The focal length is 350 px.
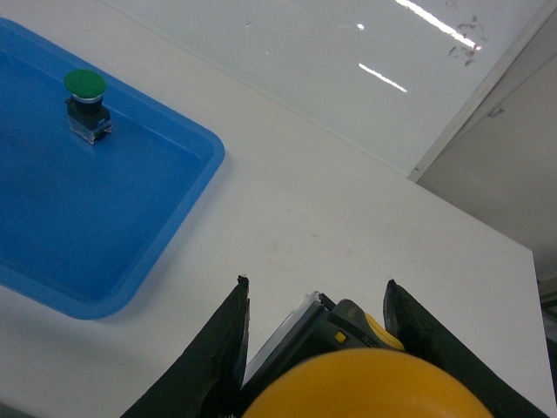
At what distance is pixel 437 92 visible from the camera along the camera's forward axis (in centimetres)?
54.0

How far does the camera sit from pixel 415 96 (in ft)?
1.792

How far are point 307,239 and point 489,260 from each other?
333 millimetres

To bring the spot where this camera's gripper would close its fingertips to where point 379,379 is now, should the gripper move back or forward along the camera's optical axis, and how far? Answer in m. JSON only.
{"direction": "back", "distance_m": 0.042}

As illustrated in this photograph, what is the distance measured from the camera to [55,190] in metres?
0.356

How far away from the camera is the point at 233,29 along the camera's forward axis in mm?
539

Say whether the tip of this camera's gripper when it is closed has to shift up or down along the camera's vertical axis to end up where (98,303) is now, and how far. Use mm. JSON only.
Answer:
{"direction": "down", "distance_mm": 51}

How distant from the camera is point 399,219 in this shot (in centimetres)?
53.9

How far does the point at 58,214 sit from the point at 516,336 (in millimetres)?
614

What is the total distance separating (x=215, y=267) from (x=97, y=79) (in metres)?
0.230

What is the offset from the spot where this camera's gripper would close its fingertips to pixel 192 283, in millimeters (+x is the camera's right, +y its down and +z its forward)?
(-104, 48, 263)

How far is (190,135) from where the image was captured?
17.09 inches

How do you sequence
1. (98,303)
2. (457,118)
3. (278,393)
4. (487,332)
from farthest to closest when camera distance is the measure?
(457,118)
(487,332)
(98,303)
(278,393)

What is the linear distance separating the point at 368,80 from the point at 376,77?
1.3cm

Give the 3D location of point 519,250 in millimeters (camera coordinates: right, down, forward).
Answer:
(420, 60, 612)

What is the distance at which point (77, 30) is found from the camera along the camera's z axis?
0.485 m

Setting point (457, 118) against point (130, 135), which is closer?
point (130, 135)

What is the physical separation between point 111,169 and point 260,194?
17.9 cm

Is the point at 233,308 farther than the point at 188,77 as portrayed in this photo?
No

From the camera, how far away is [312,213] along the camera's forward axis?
1.564ft

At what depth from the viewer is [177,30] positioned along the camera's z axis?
0.554 metres

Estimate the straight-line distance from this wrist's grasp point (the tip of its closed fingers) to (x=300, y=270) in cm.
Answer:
32.6

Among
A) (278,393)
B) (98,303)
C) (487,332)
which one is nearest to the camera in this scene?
(278,393)

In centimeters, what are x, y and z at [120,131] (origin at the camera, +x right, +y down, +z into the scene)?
(-19.8, -10.3, 42.1)

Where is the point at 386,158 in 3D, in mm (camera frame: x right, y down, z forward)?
(179, -100, 602)

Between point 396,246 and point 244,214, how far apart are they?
0.757ft

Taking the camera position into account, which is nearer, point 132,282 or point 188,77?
point 132,282
